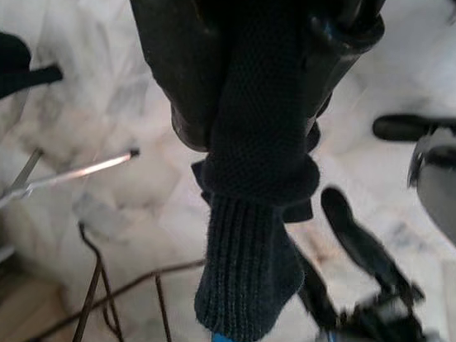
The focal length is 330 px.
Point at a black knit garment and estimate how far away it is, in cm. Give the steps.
Location: (259, 172)
Opposite edges: (210, 152), (309, 157)
Span in pixels = √((309 - 210)² + (157 - 152)²) = 99 px
Actual span ≈ 2.0 cm
Depth = focal length · actual span / span in pixels = 330 · 2.0 / 99 = 6.7 cm
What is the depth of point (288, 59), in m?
0.06
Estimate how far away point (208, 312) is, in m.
0.07
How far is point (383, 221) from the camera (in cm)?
85.2
